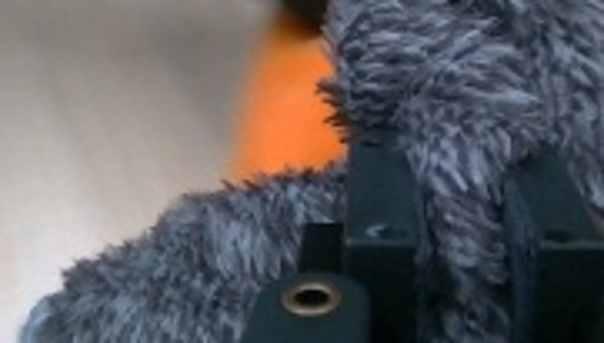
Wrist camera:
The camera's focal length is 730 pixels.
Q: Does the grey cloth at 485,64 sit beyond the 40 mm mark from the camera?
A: Yep.
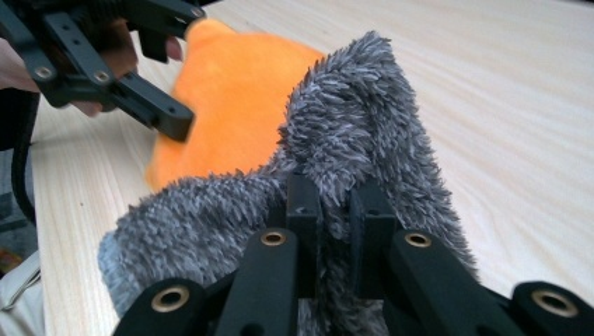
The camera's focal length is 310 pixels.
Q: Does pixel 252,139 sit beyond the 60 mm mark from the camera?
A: Yep.
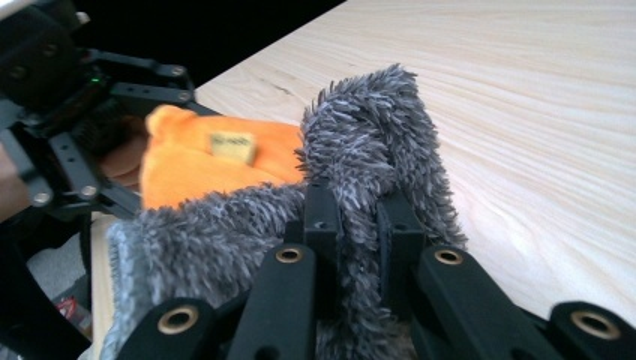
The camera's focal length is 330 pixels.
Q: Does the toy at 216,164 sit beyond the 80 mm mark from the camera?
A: Yep.
